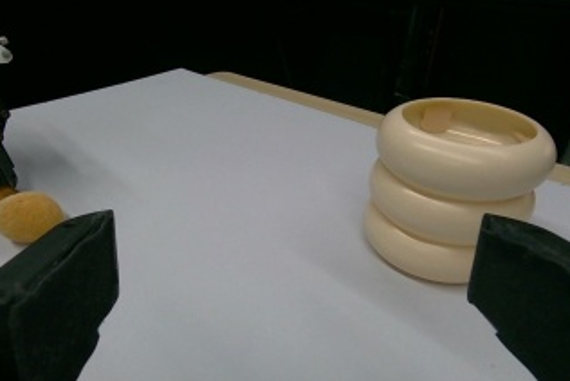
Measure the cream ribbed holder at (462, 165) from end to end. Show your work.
True span ≈ 13.1 cm
Endpoints: (443, 283), (474, 99)
Span in pixels = √((474 - 443)² + (283 - 99)²) = 187 px
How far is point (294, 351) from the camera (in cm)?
21.7
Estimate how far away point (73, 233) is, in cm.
7.7
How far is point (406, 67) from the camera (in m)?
1.69
